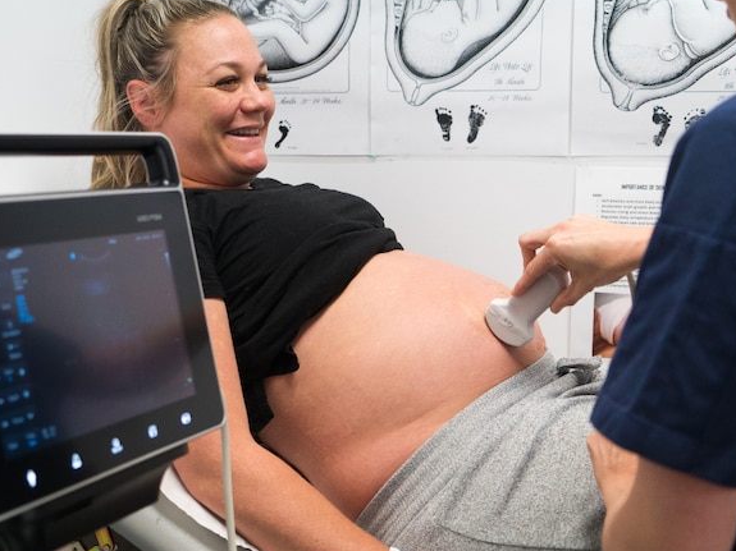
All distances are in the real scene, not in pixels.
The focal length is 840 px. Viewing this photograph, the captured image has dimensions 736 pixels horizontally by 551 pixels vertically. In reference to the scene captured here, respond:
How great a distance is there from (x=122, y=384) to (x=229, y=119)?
2.71ft

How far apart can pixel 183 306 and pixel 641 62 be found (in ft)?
4.01

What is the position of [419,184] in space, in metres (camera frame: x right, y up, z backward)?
(0.10, 0.18, -1.71)

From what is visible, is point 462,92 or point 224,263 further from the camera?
point 462,92

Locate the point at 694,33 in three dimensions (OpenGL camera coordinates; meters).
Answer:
(0.61, 0.45, -1.60)

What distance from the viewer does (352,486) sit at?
1.14 meters

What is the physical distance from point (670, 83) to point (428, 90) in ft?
1.49

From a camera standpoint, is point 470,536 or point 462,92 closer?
point 470,536

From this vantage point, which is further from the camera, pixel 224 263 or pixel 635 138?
pixel 635 138

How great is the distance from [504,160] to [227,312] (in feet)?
2.40

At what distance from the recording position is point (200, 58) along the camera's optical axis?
1377 mm

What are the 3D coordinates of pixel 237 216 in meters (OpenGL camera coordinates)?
(-0.20, 0.09, -1.30)

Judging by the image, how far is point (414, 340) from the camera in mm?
1190

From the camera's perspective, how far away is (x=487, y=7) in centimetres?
165

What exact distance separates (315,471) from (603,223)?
511 millimetres

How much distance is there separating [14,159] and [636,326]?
49.6 inches

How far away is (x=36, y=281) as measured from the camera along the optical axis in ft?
1.89

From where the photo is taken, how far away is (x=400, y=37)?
5.53 ft

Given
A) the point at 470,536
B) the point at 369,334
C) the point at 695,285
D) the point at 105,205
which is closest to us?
the point at 695,285

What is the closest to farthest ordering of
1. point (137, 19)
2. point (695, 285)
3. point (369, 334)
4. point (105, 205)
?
point (695, 285) → point (105, 205) → point (369, 334) → point (137, 19)

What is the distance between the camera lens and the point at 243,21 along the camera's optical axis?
1.75 meters

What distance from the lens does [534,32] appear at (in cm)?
164

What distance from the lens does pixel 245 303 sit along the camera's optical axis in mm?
1220
